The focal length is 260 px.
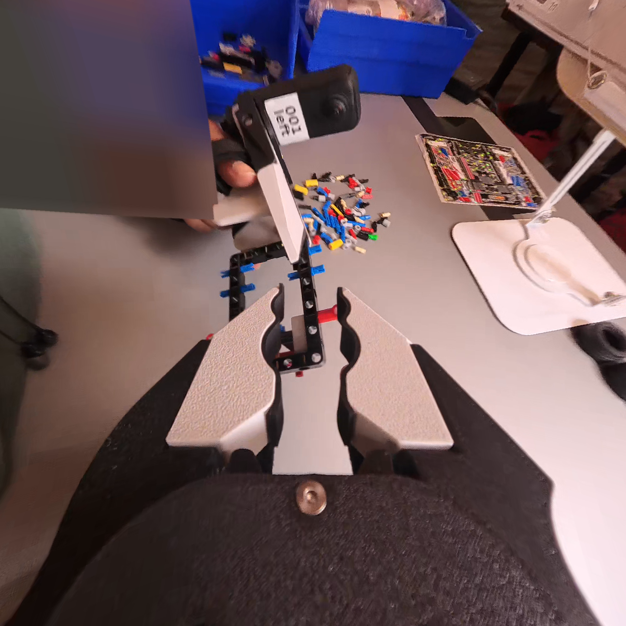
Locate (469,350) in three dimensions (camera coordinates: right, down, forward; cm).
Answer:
(16.5, 4.0, 27.7)

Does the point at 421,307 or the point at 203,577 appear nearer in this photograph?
the point at 203,577

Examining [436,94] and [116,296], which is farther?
[436,94]

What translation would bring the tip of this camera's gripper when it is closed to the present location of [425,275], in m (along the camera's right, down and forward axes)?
(0.135, -0.030, 0.162)

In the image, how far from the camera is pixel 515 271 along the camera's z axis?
33.7 cm

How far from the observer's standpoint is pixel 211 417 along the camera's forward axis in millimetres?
68

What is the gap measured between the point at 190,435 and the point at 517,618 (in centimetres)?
6.6

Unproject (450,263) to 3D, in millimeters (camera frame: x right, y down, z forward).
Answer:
(172, -62, 330)

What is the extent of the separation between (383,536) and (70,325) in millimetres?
284

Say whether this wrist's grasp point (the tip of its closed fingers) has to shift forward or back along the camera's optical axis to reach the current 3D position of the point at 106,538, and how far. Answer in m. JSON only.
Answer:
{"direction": "back", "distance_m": 0.105}

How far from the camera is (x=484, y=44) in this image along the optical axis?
2.553 m

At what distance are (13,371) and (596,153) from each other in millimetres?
572

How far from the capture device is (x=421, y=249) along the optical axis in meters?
0.333

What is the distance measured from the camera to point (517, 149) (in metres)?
0.491

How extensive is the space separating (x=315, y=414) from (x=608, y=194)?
2.296m

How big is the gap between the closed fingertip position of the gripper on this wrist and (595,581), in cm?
31.5

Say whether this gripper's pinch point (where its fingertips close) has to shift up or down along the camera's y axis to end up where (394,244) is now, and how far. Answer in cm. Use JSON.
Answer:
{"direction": "up", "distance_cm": 7.1}

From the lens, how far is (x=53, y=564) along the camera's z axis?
0.144 ft

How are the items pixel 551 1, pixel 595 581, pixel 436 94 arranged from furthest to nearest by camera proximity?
pixel 436 94
pixel 551 1
pixel 595 581

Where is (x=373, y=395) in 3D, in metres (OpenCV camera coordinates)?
(0.017, 0.023, 0.074)

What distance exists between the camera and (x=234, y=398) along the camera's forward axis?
7.3 centimetres

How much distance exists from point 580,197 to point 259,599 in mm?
2159

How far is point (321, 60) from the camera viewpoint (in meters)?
0.434

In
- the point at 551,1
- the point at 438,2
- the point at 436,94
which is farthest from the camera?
the point at 436,94

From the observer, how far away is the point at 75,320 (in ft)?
0.742

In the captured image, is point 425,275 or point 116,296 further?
point 425,275

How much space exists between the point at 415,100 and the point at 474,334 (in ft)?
1.630
